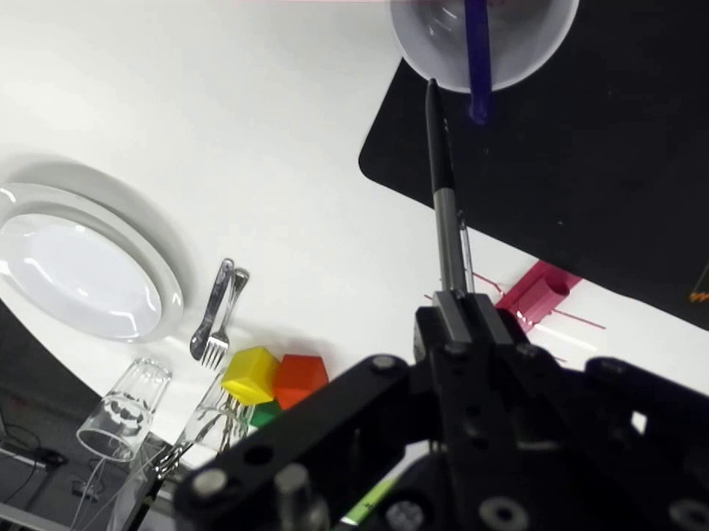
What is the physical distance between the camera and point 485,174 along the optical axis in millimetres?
400

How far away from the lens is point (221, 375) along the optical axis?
2.180 feet

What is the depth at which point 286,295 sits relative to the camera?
552mm

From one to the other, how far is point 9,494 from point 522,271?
356.6 centimetres

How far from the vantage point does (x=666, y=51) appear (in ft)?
1.033

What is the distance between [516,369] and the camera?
11.6 cm

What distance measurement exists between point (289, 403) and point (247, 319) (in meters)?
0.111

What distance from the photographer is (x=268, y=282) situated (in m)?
0.546

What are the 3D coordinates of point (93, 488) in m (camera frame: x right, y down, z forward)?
(-1.560, 1.338, 3.057)

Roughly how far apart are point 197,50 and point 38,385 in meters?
2.636

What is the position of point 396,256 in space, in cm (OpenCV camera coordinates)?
(4.0, -0.9, 48.2)

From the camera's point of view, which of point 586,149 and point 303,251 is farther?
point 303,251

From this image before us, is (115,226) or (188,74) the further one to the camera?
(115,226)

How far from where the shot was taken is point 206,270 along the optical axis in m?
0.554

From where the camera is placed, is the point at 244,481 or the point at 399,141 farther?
the point at 399,141

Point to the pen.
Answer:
(444, 186)

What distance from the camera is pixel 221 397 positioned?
2.090 ft

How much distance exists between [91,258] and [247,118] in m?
0.275
